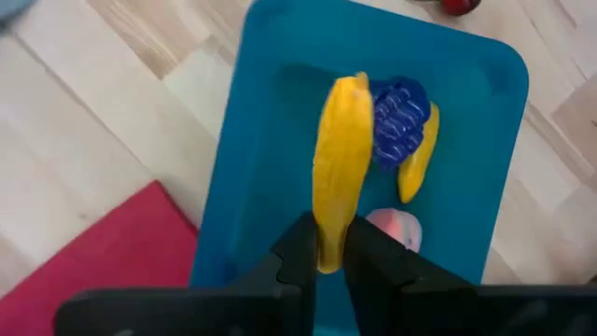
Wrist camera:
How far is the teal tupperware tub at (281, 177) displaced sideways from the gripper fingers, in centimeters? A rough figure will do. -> Left 2 centimeters
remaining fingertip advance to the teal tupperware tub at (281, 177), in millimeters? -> 85 millimeters
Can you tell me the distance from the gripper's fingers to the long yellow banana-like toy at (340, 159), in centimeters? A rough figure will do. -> 4 centimeters
